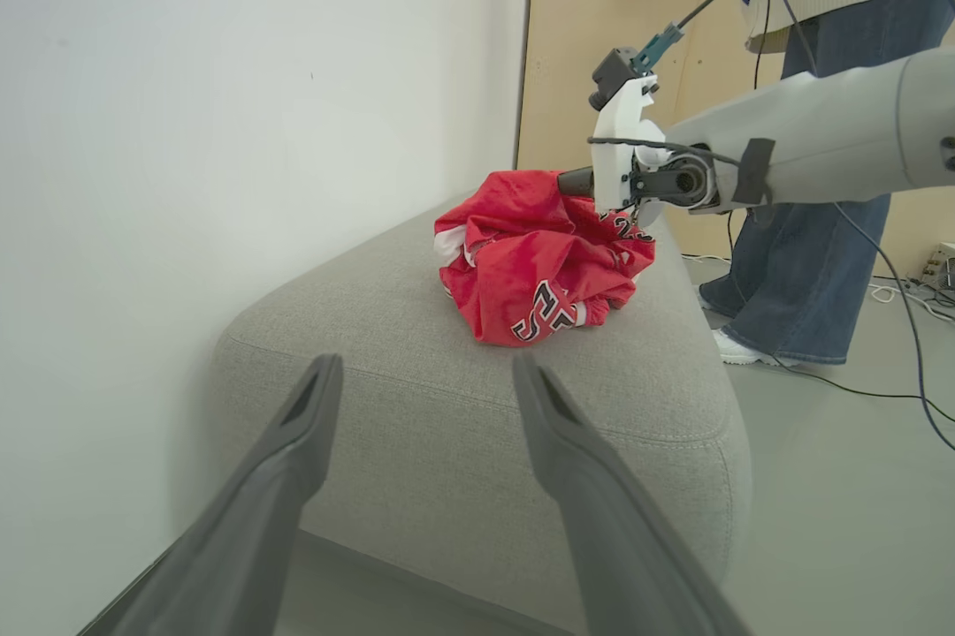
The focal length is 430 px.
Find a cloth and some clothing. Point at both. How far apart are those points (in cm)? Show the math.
Cloth: pixel (545, 261), depth ~ 36.1 cm
Clothing: pixel (804, 257), depth ~ 87.6 cm
Offset in the image plane ~ 68.1 cm
Depth offset = 87.6 - 36.1 = 51.5 cm
Straight-line distance = sqrt(offset in the image plane**2 + depth offset**2) = sqrt(68.1**2 + 51.5**2) = 85.4 cm
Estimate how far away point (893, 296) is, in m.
1.466
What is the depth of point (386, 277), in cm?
53.4
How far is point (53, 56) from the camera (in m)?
0.335
